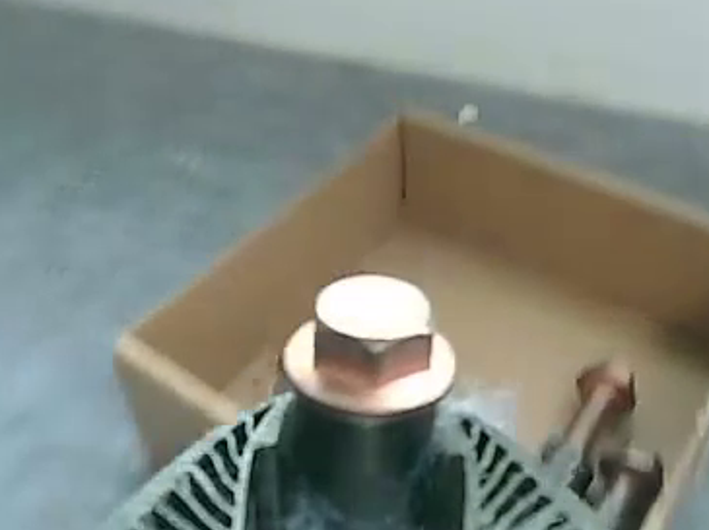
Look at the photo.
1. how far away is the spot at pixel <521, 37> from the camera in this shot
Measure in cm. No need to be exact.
The depth is 43 cm.
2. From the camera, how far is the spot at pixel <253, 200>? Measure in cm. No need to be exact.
Approximately 41 cm.
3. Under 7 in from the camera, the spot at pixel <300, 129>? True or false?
false
